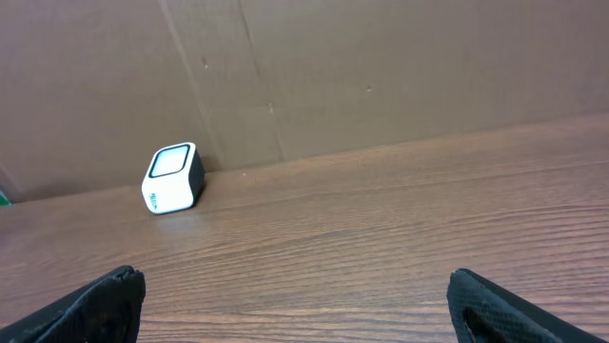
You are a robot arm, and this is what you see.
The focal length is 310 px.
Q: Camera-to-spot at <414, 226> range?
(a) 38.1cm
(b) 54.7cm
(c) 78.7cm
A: a
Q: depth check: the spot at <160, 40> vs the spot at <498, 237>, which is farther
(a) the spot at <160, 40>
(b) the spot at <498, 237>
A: a
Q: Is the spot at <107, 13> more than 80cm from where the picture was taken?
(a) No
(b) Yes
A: a
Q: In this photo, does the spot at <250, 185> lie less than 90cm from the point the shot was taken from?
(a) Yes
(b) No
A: a
